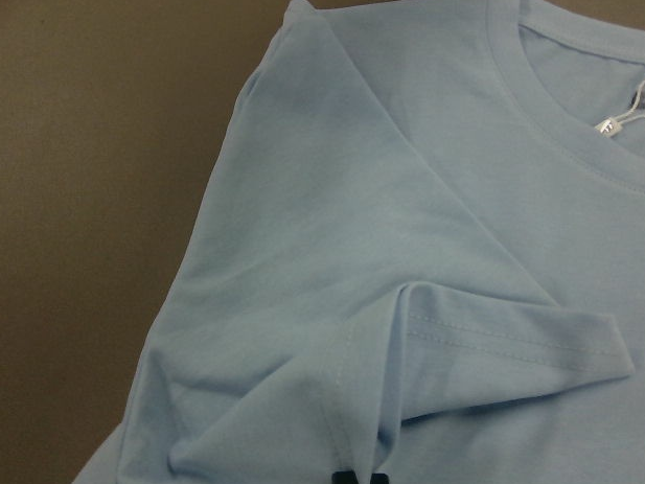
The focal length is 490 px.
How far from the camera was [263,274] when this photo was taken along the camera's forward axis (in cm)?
21.1

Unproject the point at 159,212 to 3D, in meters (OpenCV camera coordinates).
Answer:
(-0.078, -0.014, 0.234)

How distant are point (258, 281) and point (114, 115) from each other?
131mm

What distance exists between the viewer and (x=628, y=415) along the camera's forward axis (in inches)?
6.92

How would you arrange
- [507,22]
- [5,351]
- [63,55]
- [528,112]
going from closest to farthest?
[5,351] < [528,112] < [507,22] < [63,55]

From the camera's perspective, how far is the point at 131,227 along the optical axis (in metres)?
0.23

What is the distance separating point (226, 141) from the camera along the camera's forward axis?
0.23 metres

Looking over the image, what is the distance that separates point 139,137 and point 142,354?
0.12 metres

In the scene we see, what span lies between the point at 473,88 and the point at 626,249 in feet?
0.34

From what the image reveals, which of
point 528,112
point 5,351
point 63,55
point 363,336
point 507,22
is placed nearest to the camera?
point 363,336

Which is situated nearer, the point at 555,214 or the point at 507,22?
the point at 555,214

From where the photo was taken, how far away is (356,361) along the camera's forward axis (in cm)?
17.6

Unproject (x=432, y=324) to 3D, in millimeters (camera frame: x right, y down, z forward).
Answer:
(43, 32, 190)

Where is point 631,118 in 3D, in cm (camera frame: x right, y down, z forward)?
(14.7, -5.9, 23.0)

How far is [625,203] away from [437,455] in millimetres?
136

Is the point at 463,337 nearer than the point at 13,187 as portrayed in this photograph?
Yes

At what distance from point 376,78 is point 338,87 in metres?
0.02

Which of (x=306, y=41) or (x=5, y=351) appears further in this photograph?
(x=306, y=41)

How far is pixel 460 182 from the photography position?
0.22 meters

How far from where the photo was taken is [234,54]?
0.896 feet

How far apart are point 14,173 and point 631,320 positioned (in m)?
0.30

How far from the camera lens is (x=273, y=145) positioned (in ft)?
0.77

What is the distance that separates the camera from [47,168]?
0.825ft
